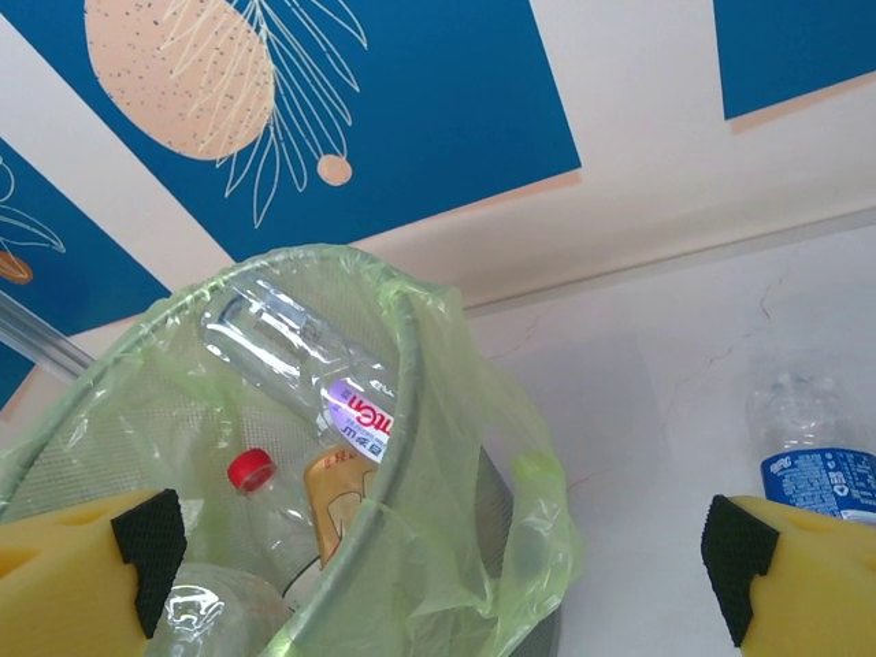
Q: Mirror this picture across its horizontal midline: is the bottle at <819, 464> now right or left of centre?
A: Right
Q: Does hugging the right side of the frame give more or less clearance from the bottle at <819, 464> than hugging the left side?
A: Less
